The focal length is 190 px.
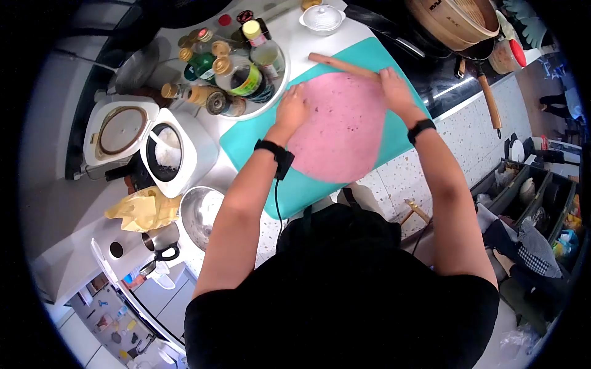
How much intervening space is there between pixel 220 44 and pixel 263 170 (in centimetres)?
24.2

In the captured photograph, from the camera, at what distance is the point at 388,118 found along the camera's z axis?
1.593 ft

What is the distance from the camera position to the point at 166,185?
45.6 centimetres

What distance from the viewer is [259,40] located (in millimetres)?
282

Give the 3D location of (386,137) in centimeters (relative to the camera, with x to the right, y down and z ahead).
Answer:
(23.5, -13.8, 51.0)

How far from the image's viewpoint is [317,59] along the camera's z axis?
1.478 ft

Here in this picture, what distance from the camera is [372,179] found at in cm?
136.4

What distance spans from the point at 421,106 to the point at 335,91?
26.9 cm

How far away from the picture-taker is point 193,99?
370mm

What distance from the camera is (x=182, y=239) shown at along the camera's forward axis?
0.702 m

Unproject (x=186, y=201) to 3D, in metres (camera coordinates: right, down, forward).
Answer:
(-0.407, 0.056, 0.549)

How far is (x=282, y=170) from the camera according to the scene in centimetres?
42.0

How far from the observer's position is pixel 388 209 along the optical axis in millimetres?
1407

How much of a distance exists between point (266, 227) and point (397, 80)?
141.8 cm

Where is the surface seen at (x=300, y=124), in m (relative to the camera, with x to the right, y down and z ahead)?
(-0.014, -0.136, 0.416)
